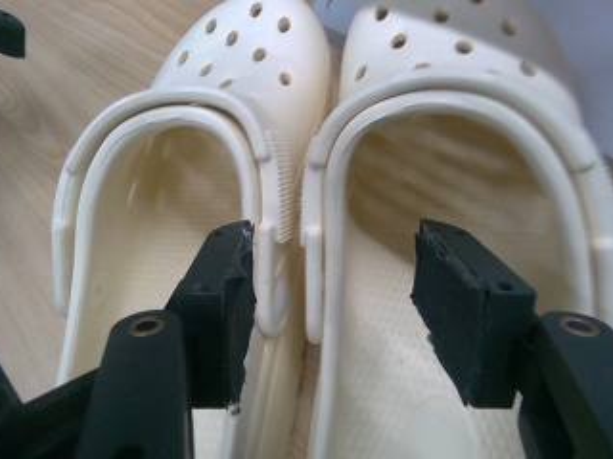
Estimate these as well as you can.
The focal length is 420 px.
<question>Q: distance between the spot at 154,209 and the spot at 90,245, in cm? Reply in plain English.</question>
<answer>The direct distance between the spot at 154,209 and the spot at 90,245 works out to 5.6 centimeters.</answer>
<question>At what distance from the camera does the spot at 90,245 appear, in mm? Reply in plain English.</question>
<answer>In this image, the depth of the spot at 90,245 is roughly 158 millimeters.</answer>
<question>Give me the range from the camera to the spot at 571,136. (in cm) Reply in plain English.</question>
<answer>The range from the camera to the spot at 571,136 is 10.9 centimeters.</answer>
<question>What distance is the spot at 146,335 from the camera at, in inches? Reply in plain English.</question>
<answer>The camera sees the spot at 146,335 at a depth of 2.6 inches.</answer>
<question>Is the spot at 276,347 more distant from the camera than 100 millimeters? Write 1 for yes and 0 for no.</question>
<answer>1</answer>
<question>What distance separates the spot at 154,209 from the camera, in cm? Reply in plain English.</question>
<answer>The spot at 154,209 lies at roughly 21.1 centimeters from the camera.</answer>
